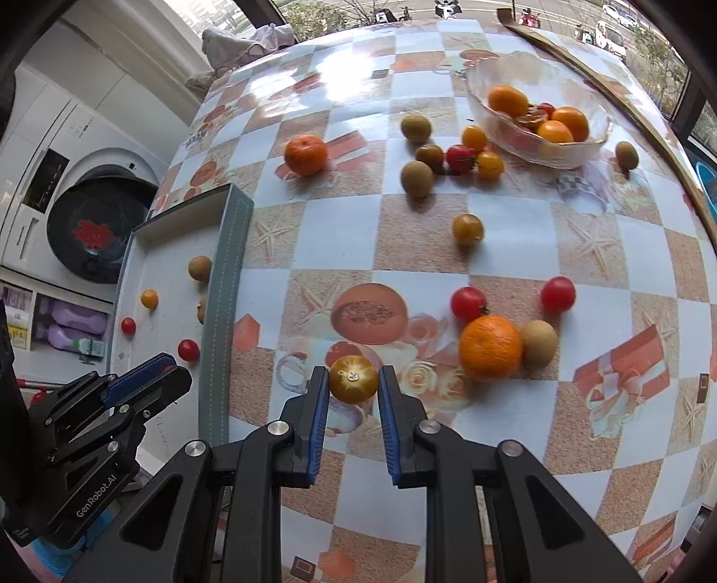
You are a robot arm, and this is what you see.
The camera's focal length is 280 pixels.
Let me know the depth of the yellow cherry tomato at pixel x=353, y=380.
A) 0.359 meters
B) 0.114 meters
C) 0.065 meters
D) 0.202 meters
B
Measure the straight-line distance from the yellow cherry tomato at pixel x=353, y=380 to the kiwi at pixel x=538, y=343.
A) 0.062 meters
B) 0.166 meters
C) 0.101 meters
C
What's the camera's distance to the kiwi at pixel x=538, y=343?
A) 0.203 meters
B) 0.123 meters
C) 0.075 meters
D) 0.045 meters
B
Could you estimate how far the spot at x=343, y=424 is from the camera?
A) 0.046 meters
B) 0.023 meters
C) 0.172 meters
D) 0.089 meters
C
what is distance between the spot at x=343, y=424 and the spot at x=183, y=382
A) 0.057 meters
B) 0.107 meters
B
Could you estimate how far the spot at x=467, y=132 is from the camera?
A) 0.105 meters
B) 0.274 meters
C) 0.169 meters
D) 0.442 meters
C
Estimate the camera's range to the spot at x=183, y=382.
A) 0.141 meters
B) 0.100 meters
A
